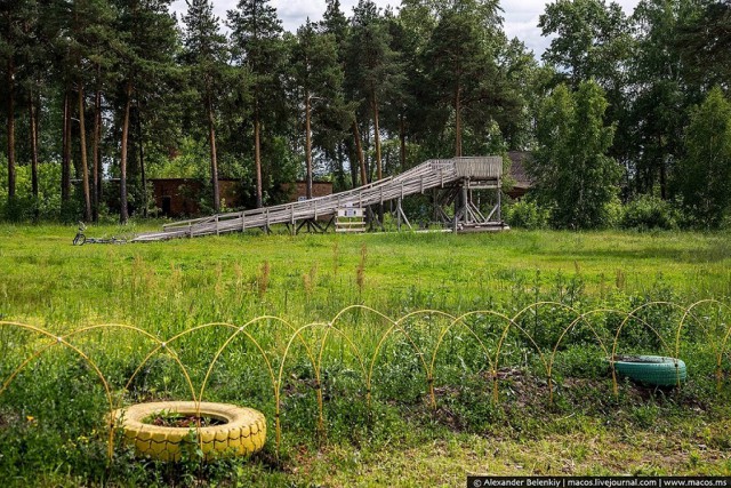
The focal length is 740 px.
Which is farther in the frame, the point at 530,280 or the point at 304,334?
the point at 530,280

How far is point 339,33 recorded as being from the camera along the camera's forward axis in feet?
155

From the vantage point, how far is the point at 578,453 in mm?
6297

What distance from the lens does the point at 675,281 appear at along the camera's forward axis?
16.0 meters

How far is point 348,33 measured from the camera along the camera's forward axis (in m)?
46.9

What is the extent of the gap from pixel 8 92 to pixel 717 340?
38.2 meters

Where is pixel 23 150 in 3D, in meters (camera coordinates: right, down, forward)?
(-28.56, -7.82, 61.81)

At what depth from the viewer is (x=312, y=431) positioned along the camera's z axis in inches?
254

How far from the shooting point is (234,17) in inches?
1620

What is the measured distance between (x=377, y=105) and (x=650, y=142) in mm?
23022

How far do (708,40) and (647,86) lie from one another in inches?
1368

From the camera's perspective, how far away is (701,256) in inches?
875

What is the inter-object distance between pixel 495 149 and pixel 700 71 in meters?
26.4

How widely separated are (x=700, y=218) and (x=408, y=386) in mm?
36262

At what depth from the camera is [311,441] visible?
6.29 metres

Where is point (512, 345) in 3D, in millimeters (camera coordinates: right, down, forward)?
(1776, 1230, 8961)

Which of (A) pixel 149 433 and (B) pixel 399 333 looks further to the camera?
(B) pixel 399 333

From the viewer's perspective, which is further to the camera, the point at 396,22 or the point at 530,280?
the point at 396,22

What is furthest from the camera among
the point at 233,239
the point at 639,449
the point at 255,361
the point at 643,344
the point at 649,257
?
the point at 233,239

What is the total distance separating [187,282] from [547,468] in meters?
9.49

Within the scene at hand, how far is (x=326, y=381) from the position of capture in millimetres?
7172

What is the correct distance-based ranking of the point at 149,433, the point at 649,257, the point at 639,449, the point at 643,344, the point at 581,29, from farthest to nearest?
the point at 581,29
the point at 649,257
the point at 643,344
the point at 639,449
the point at 149,433

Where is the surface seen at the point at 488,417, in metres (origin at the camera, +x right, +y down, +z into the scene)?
(1.17, 1.66, 7.07)
